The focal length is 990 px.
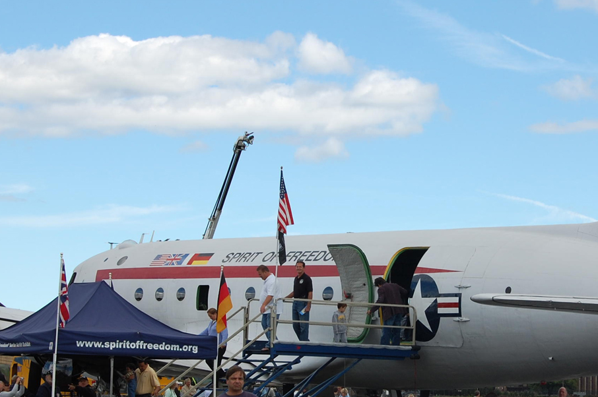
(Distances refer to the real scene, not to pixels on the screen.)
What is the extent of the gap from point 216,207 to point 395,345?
46699 millimetres

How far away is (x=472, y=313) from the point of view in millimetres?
19111

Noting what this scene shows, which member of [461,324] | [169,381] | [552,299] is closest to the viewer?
[552,299]

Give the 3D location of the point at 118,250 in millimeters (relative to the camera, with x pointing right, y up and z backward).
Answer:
(-5055, -1469, -28108)

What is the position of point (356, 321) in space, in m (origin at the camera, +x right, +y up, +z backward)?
(1.21, -2.61, -20.81)

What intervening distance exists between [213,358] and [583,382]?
6061cm

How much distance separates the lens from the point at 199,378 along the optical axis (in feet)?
81.3

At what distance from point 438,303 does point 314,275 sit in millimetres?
3483

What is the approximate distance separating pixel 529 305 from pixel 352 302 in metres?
5.18

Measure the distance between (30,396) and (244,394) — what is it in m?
13.7

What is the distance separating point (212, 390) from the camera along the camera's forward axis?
18991 millimetres

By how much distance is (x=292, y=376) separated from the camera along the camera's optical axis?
20.9 metres

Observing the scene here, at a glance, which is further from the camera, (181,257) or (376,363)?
(181,257)

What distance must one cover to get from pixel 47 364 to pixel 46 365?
1.7 inches

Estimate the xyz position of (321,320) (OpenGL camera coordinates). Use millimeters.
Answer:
(505, -2703, -21815)

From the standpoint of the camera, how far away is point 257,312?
74.6 feet

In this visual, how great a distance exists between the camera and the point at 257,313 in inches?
893

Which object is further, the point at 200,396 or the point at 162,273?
the point at 162,273

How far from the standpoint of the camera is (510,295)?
16798mm

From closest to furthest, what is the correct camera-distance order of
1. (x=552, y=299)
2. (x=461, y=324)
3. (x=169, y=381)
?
1. (x=552, y=299)
2. (x=461, y=324)
3. (x=169, y=381)

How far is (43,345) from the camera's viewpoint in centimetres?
1830

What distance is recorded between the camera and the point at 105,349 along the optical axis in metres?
18.6
